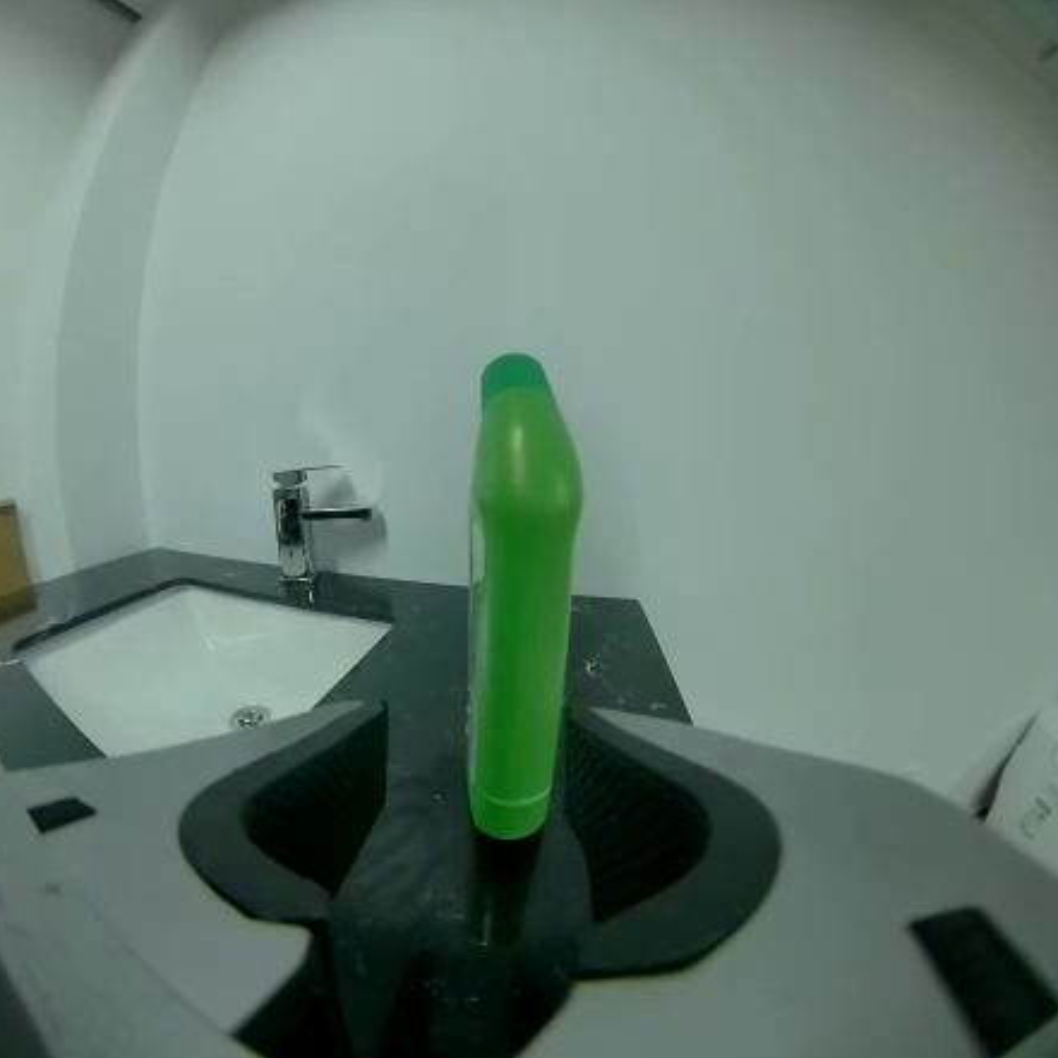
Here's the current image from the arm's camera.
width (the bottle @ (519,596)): 3.6 centimeters.
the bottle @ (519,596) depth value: 11.8 centimeters.
